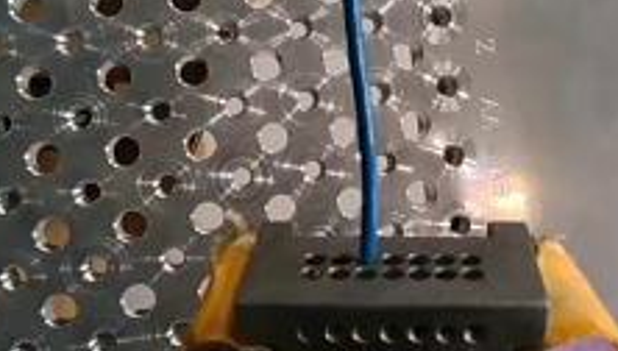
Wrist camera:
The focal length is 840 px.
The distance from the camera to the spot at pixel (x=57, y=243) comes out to 22.8 centimetres.
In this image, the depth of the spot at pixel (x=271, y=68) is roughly 23.2 centimetres.
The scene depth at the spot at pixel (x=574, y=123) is 23.9 centimetres.
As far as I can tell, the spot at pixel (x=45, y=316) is 22.8 centimetres from the camera.
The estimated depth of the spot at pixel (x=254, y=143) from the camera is 23.2 centimetres.
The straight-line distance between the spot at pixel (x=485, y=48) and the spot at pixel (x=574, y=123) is 3.4 centimetres.
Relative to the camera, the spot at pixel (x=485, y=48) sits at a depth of 23.7 centimetres.
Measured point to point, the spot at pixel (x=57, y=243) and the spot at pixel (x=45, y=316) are 1.9 centimetres apart.
